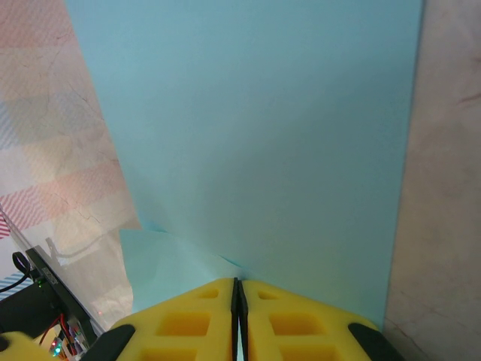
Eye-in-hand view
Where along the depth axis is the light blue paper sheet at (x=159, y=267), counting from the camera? 122 mm.
